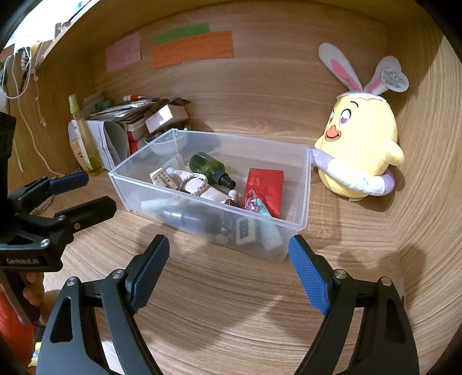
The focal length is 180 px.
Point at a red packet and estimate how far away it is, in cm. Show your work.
Pixel: (265, 183)
Edge pixels: (245, 190), (281, 194)
Apparent size = sqrt((281 - 245)^2 + (194 - 190)^2) = 36 px
Real size ≈ 5.4 cm
Distance = focal length * real size / apparent size = 180 * 5.4 / 36 = 27.0 cm
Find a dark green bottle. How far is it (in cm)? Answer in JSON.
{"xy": [202, 163], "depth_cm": 28.6}
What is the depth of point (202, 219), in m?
0.191
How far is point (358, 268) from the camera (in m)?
0.163
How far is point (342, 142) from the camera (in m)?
0.207
